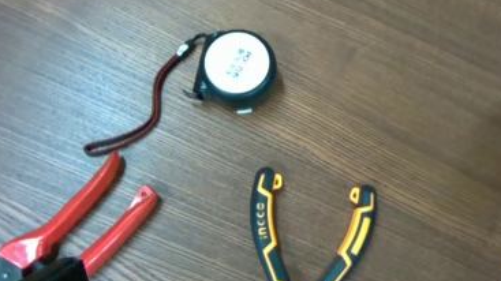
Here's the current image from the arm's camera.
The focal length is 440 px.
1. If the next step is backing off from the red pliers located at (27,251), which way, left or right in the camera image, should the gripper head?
right
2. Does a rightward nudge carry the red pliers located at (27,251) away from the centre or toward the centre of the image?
toward the centre
